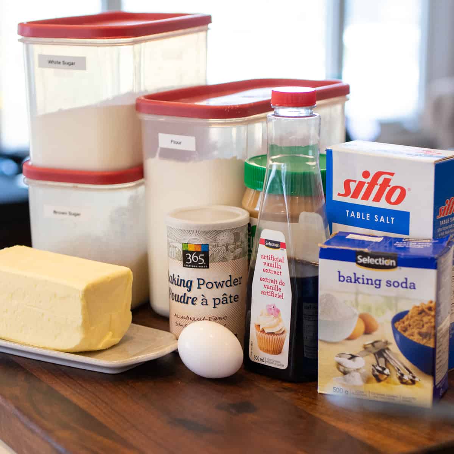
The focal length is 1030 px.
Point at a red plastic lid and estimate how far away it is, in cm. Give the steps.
Position in the image: (230, 97)
Edges: (136, 108), (348, 86)
Size in the image = sqrt((348 - 136)^2 + (108 - 86)^2) = 213 px
True size ≈ 21.8 cm
Distance from the camera = focal length * true size / size in the image = 1030 * 21.8 / 213 = 105.4 cm
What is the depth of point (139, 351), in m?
0.96
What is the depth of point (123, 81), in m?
1.05
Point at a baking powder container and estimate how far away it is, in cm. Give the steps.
Position in the image: (208, 266)
Edges: (206, 205), (208, 319)
Size in the image = sqrt((208 - 206)^2 + (319 - 205)^2) = 114 px
True size ≈ 10.6 cm
Distance from the camera = focal length * true size / size in the image = 1030 * 10.6 / 114 = 95.8 cm
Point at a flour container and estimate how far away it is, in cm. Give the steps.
Position in the image: (210, 150)
Edges: (147, 211), (292, 79)
Size in the image = sqrt((292 - 147)^2 + (211 - 79)^2) = 196 px
True size ≈ 19.4 cm
Distance from the camera = focal length * true size / size in the image = 1030 * 19.4 / 196 = 101.9 cm
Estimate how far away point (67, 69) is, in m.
1.05
